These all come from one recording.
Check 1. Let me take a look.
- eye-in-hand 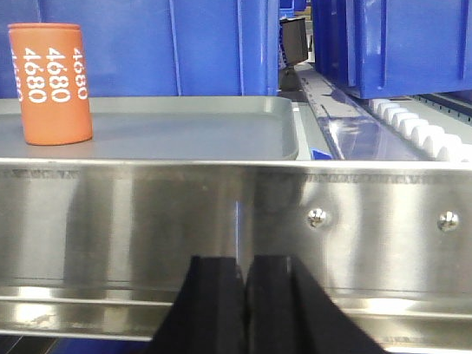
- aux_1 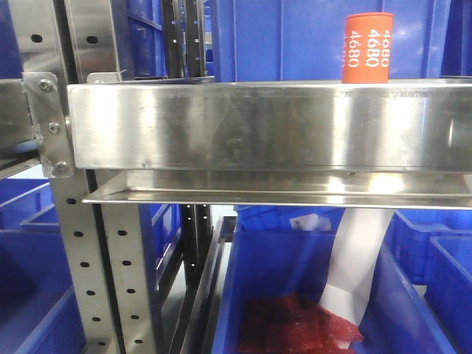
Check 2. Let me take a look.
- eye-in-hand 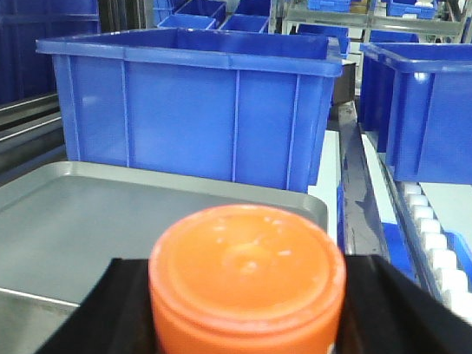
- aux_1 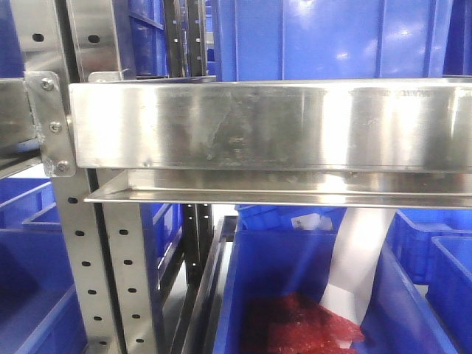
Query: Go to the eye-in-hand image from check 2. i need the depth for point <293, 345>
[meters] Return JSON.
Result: {"estimate_m": 0.090}
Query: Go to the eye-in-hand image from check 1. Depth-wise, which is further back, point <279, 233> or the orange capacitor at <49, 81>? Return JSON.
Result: {"estimate": "orange capacitor at <49, 81>"}
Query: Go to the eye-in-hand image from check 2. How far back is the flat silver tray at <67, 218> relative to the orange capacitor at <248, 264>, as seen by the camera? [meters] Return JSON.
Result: {"estimate_m": 0.358}
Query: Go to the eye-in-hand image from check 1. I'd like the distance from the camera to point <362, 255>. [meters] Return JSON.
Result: {"estimate_m": 0.201}
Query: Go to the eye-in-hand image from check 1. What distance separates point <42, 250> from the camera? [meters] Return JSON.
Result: {"estimate_m": 0.214}
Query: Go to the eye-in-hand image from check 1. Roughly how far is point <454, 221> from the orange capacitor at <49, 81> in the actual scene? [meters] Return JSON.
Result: {"estimate_m": 0.256}
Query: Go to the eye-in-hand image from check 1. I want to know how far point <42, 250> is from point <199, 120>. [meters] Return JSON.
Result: {"estimate_m": 0.216}
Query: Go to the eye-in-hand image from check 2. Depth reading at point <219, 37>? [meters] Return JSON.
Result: {"estimate_m": 0.829}
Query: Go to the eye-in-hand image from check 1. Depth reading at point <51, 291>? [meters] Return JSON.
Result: {"estimate_m": 0.199}
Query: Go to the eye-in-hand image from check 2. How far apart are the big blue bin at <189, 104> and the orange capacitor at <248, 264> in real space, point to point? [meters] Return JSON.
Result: {"estimate_m": 0.427}
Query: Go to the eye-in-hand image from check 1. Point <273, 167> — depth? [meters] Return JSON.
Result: {"estimate_m": 0.184}
